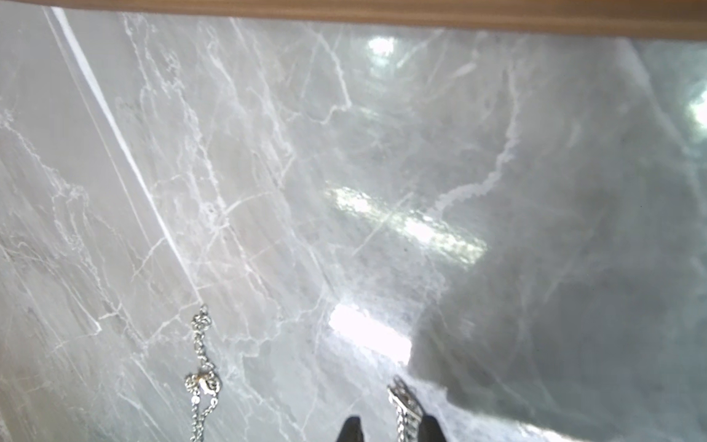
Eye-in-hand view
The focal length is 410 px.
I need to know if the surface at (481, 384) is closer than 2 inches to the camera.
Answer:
No.
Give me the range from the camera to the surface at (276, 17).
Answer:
4.1 inches.
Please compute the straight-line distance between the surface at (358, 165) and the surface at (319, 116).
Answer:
0.6 inches.
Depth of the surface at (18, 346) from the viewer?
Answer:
9.1 inches.
